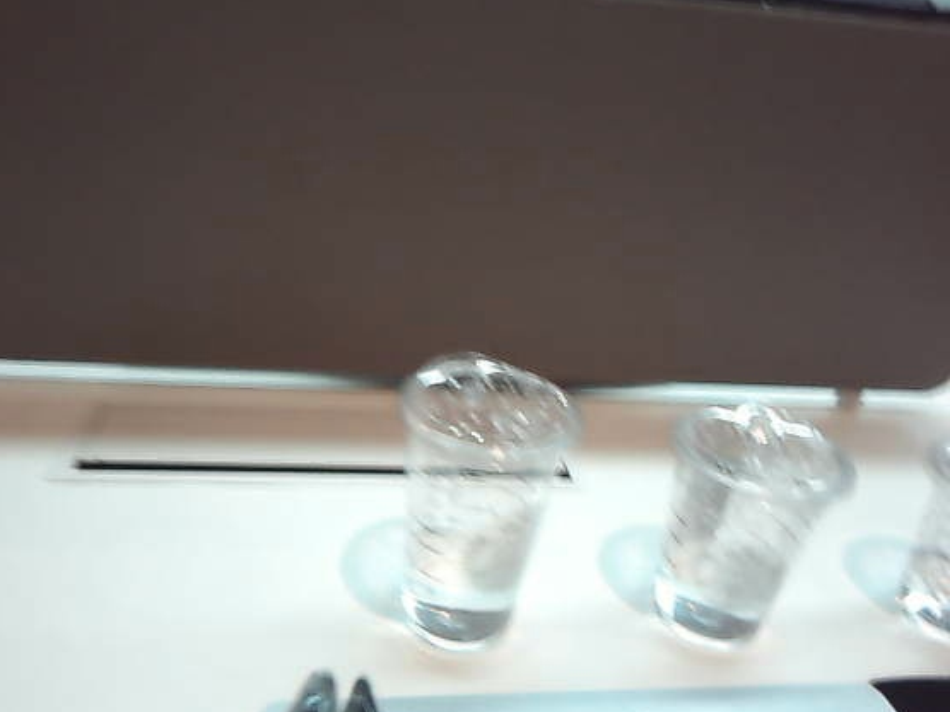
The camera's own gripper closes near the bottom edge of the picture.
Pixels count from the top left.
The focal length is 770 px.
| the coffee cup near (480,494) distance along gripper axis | 248mm |
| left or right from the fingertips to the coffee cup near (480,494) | right |
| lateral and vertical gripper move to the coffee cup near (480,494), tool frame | right: 38mm, down: 150mm |
